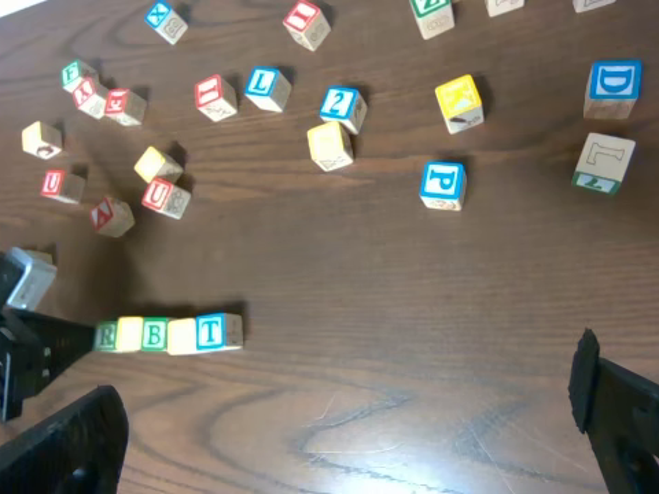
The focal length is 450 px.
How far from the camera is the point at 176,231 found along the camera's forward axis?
1.530 feet

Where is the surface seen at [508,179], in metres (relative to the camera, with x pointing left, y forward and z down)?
(-0.143, 0.353, -0.054)

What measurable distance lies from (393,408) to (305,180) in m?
0.216

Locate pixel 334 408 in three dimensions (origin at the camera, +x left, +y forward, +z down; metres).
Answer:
(-0.004, 0.365, 0.132)

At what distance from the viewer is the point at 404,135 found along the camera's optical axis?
395 mm

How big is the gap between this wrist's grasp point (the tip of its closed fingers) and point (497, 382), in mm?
268

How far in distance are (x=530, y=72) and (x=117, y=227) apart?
0.428 m

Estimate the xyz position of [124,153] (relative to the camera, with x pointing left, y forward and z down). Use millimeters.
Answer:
(239, 521, -110)

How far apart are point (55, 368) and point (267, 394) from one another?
0.197 meters

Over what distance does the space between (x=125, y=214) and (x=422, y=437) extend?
370mm

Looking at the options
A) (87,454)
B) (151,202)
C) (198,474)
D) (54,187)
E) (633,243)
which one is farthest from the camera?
(54,187)

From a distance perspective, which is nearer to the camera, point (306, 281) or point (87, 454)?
point (87, 454)

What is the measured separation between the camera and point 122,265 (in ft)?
1.588

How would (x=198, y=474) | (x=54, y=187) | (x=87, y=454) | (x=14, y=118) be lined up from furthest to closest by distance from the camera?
(x=14, y=118) > (x=54, y=187) > (x=198, y=474) > (x=87, y=454)

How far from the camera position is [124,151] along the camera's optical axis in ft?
1.712

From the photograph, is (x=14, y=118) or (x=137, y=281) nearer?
(x=137, y=281)

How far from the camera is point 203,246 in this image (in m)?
0.449

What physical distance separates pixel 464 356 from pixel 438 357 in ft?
0.065

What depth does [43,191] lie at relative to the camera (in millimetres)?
514

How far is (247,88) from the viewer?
432mm

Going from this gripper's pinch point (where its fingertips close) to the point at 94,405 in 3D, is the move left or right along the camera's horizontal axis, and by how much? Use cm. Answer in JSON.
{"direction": "left", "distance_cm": 4.7}

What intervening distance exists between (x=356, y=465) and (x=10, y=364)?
0.916 feet

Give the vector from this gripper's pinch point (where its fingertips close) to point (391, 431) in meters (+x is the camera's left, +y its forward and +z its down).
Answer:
(-0.047, 0.249, 0.109)

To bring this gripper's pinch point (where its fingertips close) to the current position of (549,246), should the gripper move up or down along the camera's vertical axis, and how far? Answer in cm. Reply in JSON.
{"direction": "up", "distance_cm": 3.5}

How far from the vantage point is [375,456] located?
1.133 feet

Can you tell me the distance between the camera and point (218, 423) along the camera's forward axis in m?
0.401
